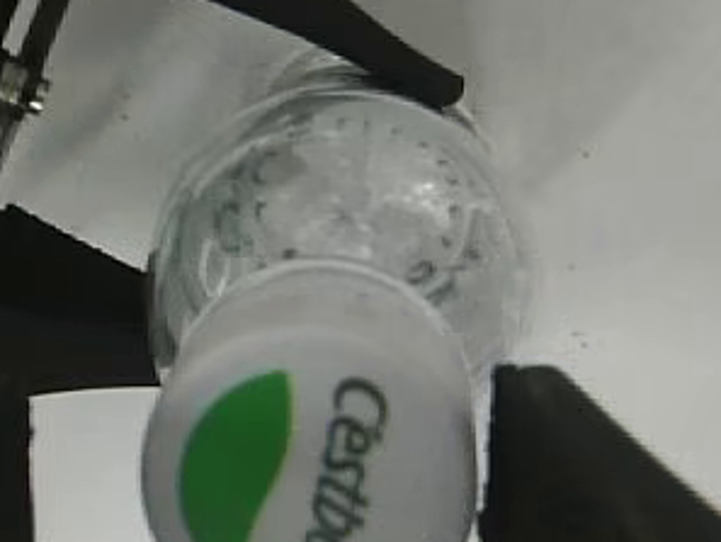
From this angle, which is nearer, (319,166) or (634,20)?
(319,166)

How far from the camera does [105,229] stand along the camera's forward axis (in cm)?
29.3

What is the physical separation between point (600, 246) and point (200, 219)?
120 millimetres

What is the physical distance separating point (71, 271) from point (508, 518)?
138mm

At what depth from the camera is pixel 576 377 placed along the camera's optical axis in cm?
27.1

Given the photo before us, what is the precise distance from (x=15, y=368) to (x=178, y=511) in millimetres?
115

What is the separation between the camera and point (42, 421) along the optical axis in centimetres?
29.5

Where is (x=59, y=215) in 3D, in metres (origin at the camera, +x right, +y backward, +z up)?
(-0.075, -0.293, 0.014)

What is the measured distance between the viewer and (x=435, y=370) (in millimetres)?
106

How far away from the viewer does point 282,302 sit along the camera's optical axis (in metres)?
0.107

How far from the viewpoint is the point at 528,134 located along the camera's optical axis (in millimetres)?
265

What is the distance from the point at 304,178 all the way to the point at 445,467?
68mm

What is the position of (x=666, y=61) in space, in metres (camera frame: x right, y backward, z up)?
(0.064, -0.256, 0.044)

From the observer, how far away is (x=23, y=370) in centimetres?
21.2

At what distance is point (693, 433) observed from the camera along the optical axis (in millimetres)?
271

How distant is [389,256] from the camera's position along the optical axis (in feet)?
0.523

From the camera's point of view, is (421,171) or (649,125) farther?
(649,125)

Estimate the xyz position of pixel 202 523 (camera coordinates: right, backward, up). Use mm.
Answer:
(-14, -106, -22)

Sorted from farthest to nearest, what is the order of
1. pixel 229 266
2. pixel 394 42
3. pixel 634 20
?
pixel 634 20, pixel 394 42, pixel 229 266

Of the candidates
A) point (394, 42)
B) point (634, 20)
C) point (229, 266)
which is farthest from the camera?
point (634, 20)

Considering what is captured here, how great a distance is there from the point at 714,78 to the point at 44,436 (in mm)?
178

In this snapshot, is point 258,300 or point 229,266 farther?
point 229,266
